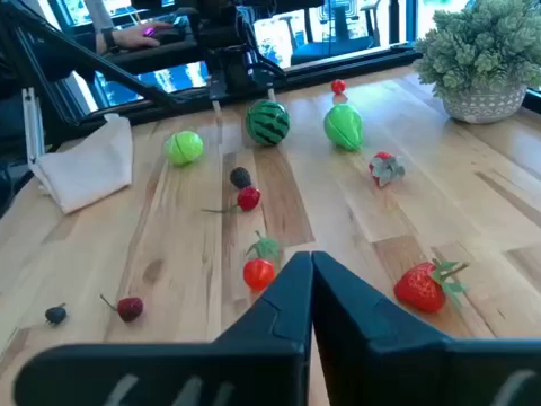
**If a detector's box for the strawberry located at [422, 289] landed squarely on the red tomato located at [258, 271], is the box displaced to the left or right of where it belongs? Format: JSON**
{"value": "left"}

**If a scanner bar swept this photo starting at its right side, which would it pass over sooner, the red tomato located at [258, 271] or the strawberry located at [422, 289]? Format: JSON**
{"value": "the strawberry"}

